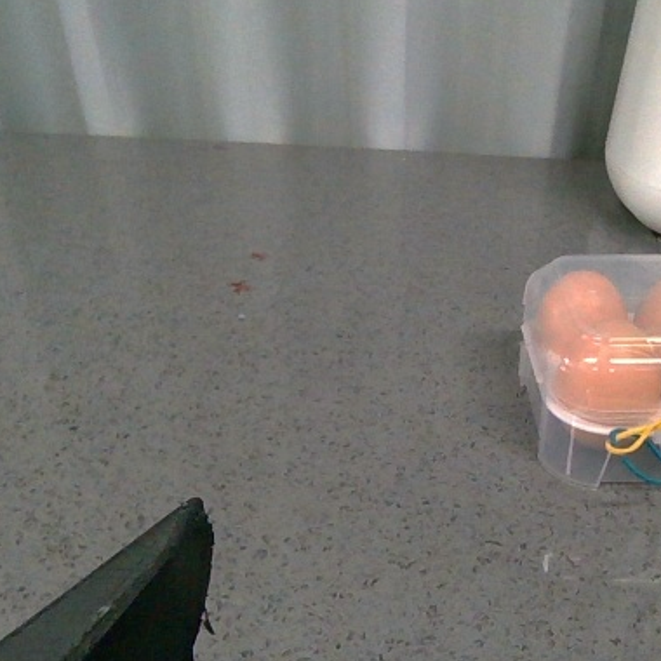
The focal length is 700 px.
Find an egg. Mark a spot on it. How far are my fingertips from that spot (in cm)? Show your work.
Where the fingertips would meet: at (493, 526), depth ≈ 10.2 cm
Egg: at (581, 300), depth ≈ 29.9 cm
Forward = object depth - fingertip depth = 29.9 - 10.2 = 19.7 cm
Right of the fingertips ≈ 5.5 cm
Down from the fingertips ≈ -5.6 cm
Total distance = √(forward² + right² + down²) = √(19.7² + 5.5² + (-5.6)²) = 21.2 cm
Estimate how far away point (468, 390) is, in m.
0.339
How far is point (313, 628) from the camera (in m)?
0.216
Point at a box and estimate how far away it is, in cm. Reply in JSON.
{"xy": [654, 373], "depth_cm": 26.4}
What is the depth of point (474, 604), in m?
0.228
